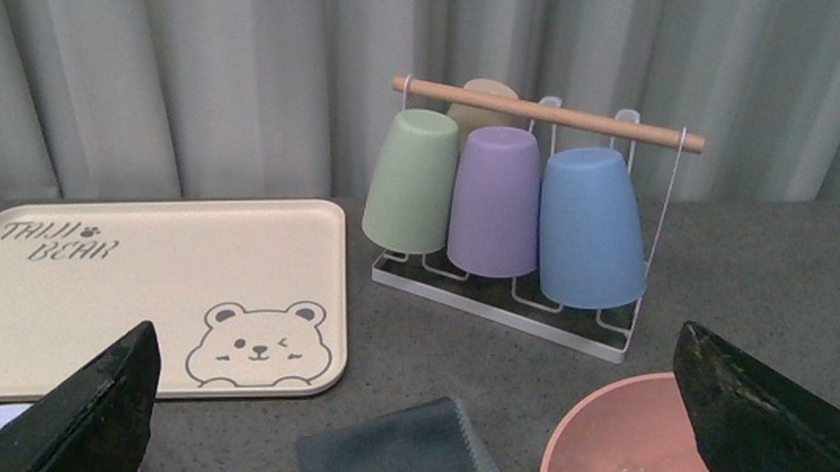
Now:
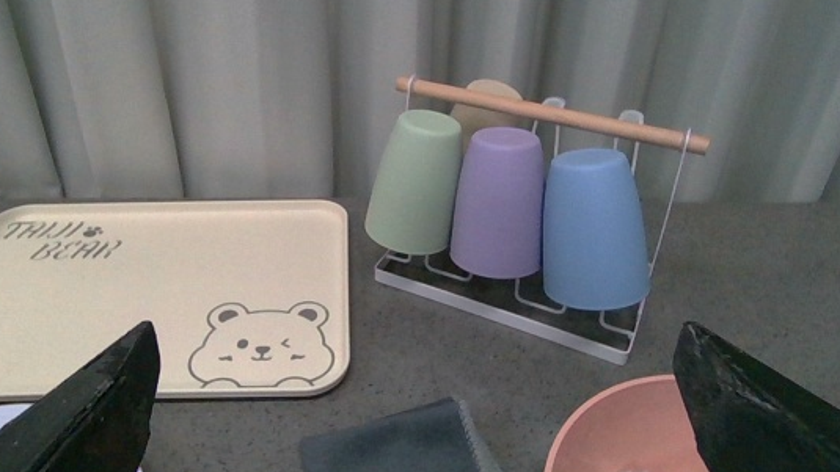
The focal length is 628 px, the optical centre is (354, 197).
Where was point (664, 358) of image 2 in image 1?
[661, 356]
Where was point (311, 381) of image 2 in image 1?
[308, 381]
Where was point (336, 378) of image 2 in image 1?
[333, 378]
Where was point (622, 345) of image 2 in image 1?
[619, 344]
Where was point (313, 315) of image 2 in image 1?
[310, 315]
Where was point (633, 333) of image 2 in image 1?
[630, 331]
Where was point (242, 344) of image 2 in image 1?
[239, 343]
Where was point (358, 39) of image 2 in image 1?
[355, 39]
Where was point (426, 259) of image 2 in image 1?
[423, 258]
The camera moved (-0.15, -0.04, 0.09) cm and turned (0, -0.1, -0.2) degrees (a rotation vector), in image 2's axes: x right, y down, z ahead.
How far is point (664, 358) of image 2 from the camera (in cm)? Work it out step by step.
Match in image 1: (661, 356)
Lens distortion: small
Corrected for the turn = (661, 356) rotated by (0, 0.1, 0.2) degrees = (662, 357)
Shift in x = 662 - 664 = -2 px, too small to triangulate
Depth ≈ 50.6 cm
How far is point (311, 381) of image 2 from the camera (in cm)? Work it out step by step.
Match in image 1: (308, 381)
Lens distortion: small
Corrected for the turn = (308, 381) rotated by (0, 0.1, 0.2) degrees = (308, 381)
Shift in x = 308 - 311 = -3 px, too small to triangulate
Depth ≈ 47.9 cm
